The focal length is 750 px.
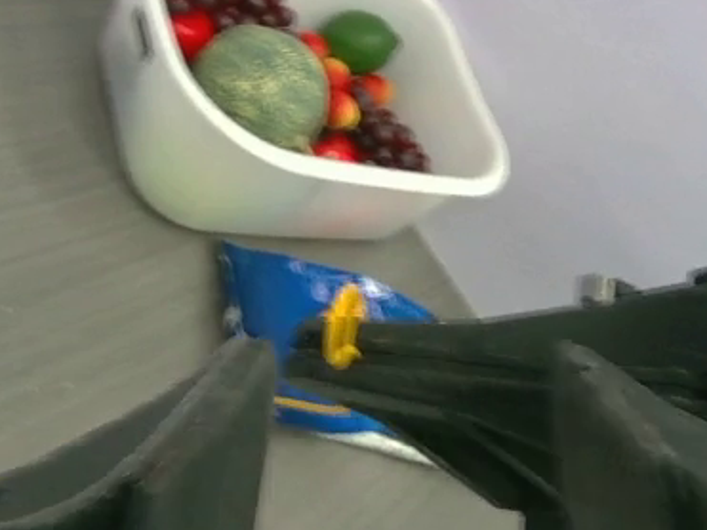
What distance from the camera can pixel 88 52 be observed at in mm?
670

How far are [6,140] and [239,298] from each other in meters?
0.21

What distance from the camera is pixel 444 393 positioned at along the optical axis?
0.511ft

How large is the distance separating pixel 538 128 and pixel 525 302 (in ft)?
0.64

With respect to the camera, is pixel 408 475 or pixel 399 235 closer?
pixel 408 475

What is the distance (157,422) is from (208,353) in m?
0.50

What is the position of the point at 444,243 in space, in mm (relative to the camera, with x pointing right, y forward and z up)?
(105, 850, 25)

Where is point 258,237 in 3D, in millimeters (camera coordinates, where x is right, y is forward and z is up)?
(-83, 676, 25)

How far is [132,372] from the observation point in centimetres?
54.6

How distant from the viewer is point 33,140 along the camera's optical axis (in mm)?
594

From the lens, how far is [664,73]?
664mm

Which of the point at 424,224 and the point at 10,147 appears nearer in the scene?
the point at 10,147

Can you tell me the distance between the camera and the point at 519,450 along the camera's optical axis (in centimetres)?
17.1

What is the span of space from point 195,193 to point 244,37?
14.2 cm

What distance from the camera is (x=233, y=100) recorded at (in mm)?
607

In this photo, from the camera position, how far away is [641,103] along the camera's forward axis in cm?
68.4
